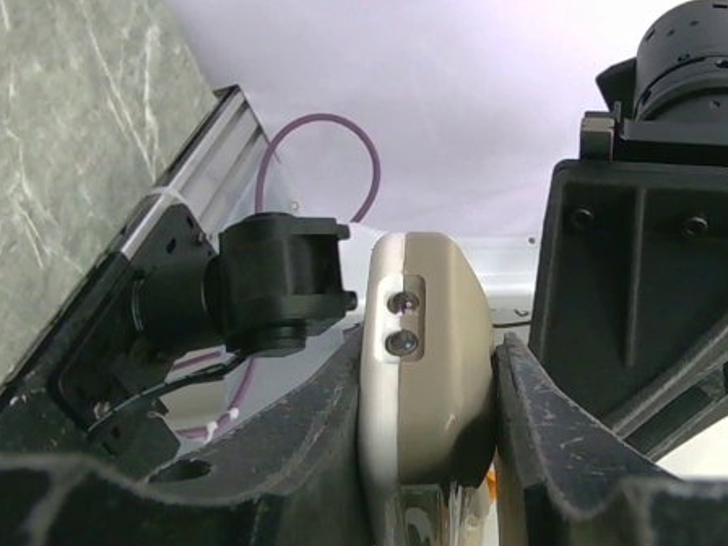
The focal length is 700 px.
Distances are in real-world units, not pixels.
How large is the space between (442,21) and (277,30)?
0.156 metres

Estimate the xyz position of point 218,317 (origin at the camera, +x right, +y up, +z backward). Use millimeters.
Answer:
(-93, -29, -481)

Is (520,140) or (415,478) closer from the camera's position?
(415,478)

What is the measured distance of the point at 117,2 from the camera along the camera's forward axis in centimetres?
57.4

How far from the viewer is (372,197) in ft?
2.530

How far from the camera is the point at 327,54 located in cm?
67.9

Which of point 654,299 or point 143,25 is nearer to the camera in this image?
point 654,299

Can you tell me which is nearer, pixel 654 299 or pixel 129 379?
pixel 654 299

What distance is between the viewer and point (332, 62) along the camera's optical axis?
682 millimetres

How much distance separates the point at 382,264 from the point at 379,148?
0.627 m

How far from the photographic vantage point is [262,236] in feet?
1.469

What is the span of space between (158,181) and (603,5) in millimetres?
412

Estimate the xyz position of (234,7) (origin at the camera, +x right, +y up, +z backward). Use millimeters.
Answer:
(-115, 244, -663)

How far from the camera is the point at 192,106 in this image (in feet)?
2.119

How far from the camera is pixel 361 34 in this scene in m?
0.660

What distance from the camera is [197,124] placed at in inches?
25.52

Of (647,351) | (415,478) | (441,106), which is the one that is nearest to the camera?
(415,478)

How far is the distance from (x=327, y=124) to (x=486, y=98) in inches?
6.47

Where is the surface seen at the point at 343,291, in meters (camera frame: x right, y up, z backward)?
(-0.011, -0.012, -0.464)

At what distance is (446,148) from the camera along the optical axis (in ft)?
2.367

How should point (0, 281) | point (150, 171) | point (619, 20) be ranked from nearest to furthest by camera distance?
1. point (0, 281)
2. point (150, 171)
3. point (619, 20)

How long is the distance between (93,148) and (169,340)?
0.470 feet
